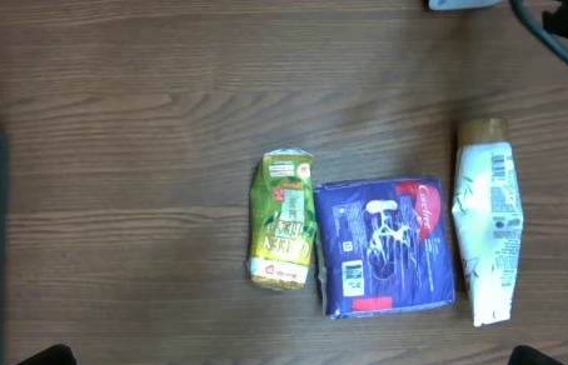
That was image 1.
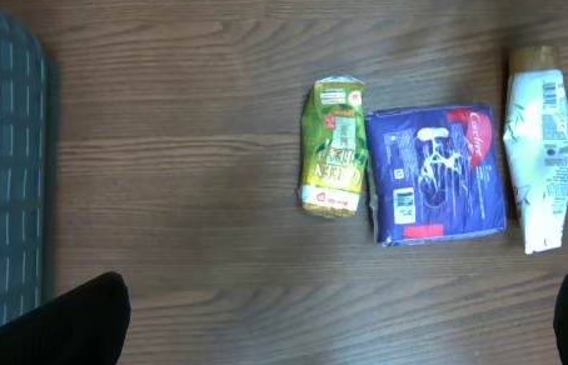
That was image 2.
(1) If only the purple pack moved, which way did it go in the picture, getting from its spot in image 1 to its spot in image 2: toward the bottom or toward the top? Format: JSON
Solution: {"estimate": "toward the top"}
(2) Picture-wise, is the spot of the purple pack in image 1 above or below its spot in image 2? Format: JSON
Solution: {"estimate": "below"}
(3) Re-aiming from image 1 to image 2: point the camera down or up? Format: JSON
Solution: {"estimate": "down"}
